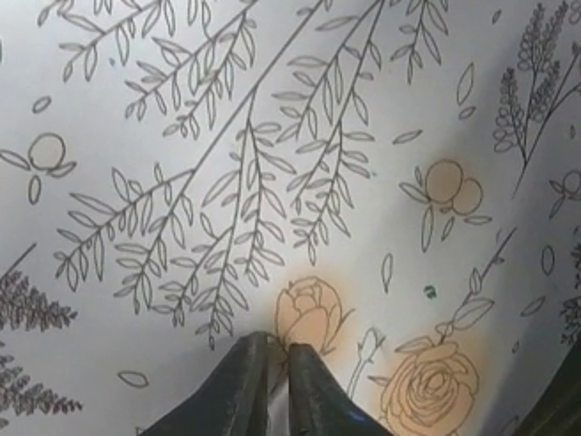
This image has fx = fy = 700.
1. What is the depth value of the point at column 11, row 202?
12.9cm
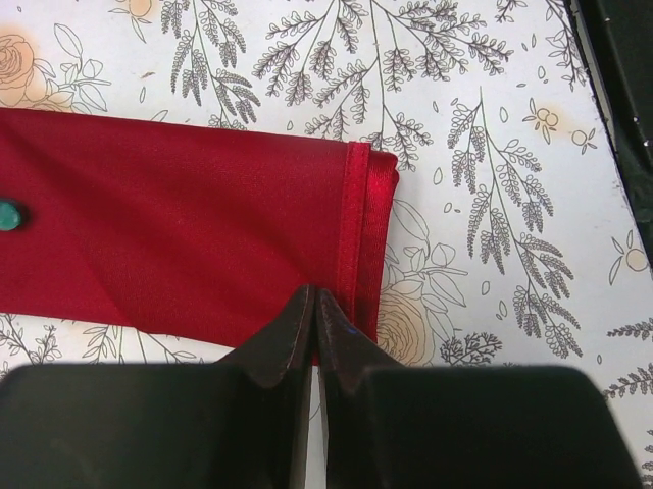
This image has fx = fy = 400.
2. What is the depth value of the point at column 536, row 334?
15.2cm
